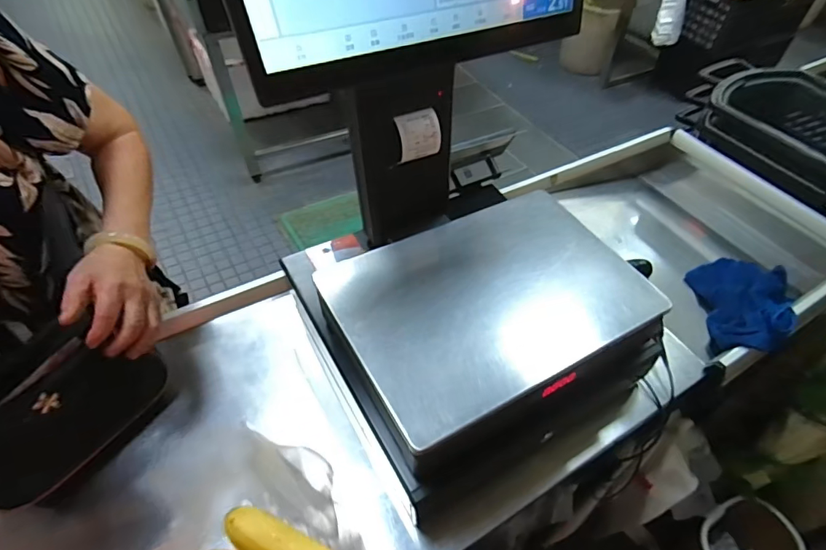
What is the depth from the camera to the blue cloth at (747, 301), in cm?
83.9
